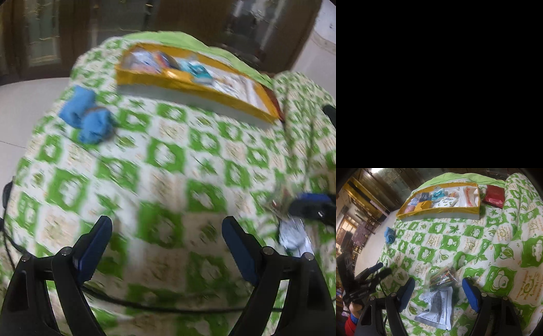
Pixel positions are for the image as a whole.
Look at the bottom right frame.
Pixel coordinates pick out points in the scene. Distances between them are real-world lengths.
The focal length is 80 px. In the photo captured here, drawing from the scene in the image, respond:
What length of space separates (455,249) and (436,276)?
0.225ft

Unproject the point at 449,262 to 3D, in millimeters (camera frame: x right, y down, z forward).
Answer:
(22, 11, 157)

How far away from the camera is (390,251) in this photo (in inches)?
9.62

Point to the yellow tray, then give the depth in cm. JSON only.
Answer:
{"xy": [439, 212], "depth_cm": 18.0}

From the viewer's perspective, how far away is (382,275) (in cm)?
14.1

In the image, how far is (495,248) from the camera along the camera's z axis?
3.96 inches

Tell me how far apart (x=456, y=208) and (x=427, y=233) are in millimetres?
98

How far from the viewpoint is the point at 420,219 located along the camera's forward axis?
0.24m

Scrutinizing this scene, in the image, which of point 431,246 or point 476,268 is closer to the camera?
point 476,268

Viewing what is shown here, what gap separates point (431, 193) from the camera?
0.26m

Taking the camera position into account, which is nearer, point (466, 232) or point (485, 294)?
point (485, 294)

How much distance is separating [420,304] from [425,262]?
9.4 cm

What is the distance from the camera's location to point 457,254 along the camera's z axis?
0.15m

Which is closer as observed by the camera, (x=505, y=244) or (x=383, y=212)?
(x=505, y=244)

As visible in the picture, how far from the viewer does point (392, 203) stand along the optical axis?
152.8 centimetres

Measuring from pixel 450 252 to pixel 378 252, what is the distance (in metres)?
1.72

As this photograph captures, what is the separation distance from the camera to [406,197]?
1.22m

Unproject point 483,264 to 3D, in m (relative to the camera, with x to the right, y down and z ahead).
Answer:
(0.070, 0.012, 0.108)

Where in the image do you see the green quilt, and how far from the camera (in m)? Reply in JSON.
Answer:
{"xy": [465, 240], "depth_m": 0.156}
